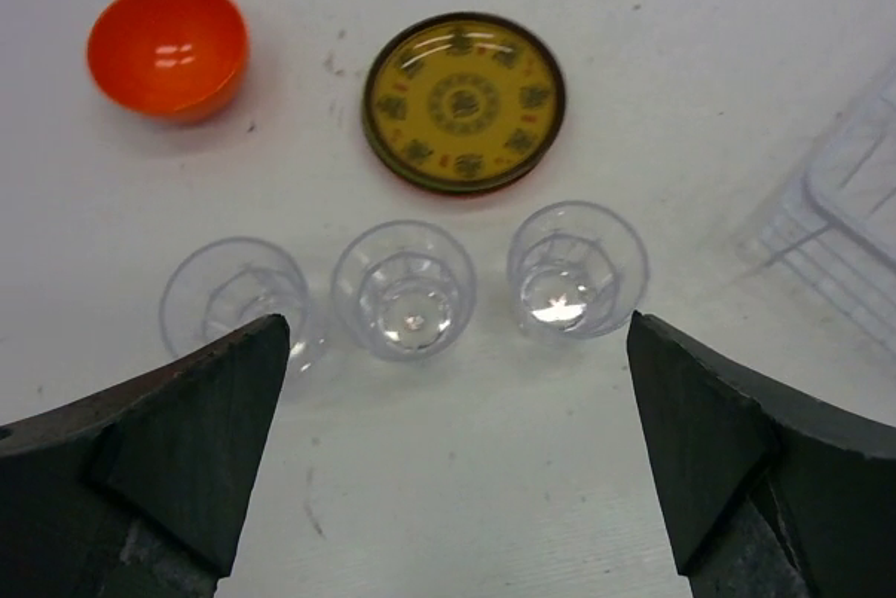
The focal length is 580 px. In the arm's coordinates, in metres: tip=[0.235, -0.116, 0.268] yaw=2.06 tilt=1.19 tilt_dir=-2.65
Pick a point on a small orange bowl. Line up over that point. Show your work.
Small orange bowl: pixel (167, 49)
Going straight down, the gripper lands at: (461, 431)
Offset right in the image: about -0.228 m
Offset up in the image: about 0.276 m
Image right, in the arm's axes = (cos(yaw), sin(yaw)) = (cos(2.06), sin(2.06)) = (-0.470, 0.883)
Image up, in the arm's axes = (-sin(yaw), cos(yaw)) = (-0.883, -0.470)
Move = offset right * image right + offset up * image up = -0.228 * (-0.470, 0.883) + 0.276 * (-0.883, -0.470) = (-0.137, -0.331) m
New position = tip + move = (0.235, -0.116) + (-0.137, -0.331) = (0.098, -0.447) m
Distance to move = sqrt((-0.137)^2 + (-0.331)^2) = 0.358 m
Lined up before the move (within 0.02 m)? 0.358 >= 0.02, so no
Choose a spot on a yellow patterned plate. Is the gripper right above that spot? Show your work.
Yellow patterned plate: pixel (464, 94)
Going straight down, the gripper lands at: (461, 431)
Offset right in the image: about -0.002 m
Offset up in the image: about 0.248 m
Image right, in the arm's axes = (cos(yaw), sin(yaw)) = (cos(2.06), sin(2.06)) = (-0.470, 0.883)
Image up, in the arm's axes = (-sin(yaw), cos(yaw)) = (-0.883, -0.470)
Move = offset right * image right + offset up * image up = -0.002 * (-0.470, 0.883) + 0.248 * (-0.883, -0.470) = (-0.218, -0.118) m
New position = tip + move = (0.235, -0.116) + (-0.218, -0.118) = (0.017, -0.234) m
Distance to move = sqrt((-0.218)^2 + (-0.118)^2) = 0.248 m
Lined up (within 0.02 m)? 0.248 >= 0.02, so no
